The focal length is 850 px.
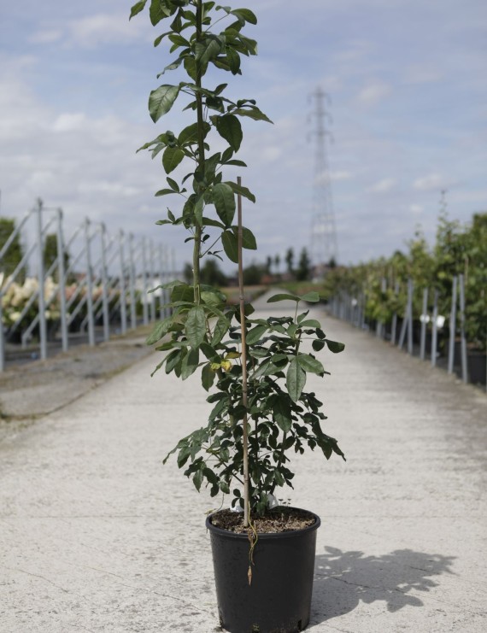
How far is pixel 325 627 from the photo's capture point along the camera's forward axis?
327 cm

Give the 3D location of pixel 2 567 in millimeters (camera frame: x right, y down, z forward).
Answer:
(-1130, 1180, 4012)

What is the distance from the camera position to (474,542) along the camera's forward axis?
4.30 meters

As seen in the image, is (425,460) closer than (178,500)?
No

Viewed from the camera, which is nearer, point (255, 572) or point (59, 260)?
point (255, 572)

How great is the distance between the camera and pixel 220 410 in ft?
10.4

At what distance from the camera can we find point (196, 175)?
3223 mm

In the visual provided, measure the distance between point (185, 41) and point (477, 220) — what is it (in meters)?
20.1

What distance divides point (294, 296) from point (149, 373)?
30.9 feet

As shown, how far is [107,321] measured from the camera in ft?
68.7

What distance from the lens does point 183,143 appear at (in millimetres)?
3277

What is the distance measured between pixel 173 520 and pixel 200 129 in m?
2.38

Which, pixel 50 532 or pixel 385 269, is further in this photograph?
pixel 385 269

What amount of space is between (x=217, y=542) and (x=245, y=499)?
193 mm

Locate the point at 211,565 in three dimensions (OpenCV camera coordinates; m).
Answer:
(-0.15, 1.16, 3.98)

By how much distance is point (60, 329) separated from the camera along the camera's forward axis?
82.4 ft

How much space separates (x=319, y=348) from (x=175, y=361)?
21.0 inches

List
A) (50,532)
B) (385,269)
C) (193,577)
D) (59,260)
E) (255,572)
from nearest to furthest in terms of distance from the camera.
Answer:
(255,572)
(193,577)
(50,532)
(59,260)
(385,269)

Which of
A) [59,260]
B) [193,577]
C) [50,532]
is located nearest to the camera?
[193,577]

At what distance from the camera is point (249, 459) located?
3.31 meters

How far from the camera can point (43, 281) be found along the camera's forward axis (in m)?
14.6

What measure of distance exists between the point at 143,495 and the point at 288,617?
88.1 inches

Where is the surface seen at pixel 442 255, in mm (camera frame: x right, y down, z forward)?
(3017, -917, 12914)
